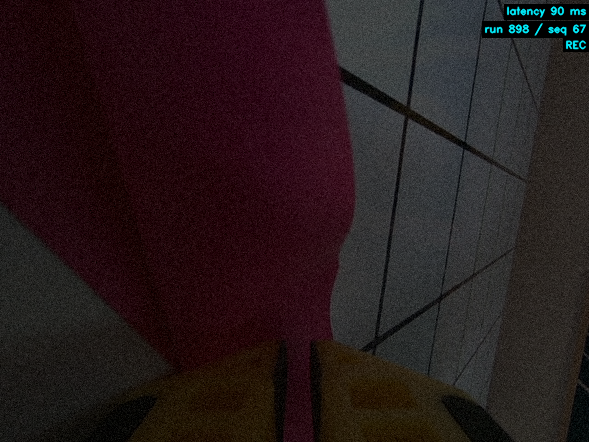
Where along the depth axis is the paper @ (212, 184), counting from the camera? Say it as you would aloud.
seven centimetres
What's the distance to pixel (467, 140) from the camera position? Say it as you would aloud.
twenty-three centimetres
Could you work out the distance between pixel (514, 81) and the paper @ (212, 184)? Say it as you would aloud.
thirty-seven centimetres
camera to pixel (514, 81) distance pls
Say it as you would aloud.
thirty-four centimetres
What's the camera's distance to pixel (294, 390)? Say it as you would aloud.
ten centimetres
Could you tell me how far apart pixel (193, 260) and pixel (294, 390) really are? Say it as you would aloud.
five centimetres
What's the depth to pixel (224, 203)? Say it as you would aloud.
eight centimetres
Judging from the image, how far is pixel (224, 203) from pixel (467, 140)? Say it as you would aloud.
twenty-one centimetres
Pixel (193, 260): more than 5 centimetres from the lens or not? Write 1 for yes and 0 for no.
1
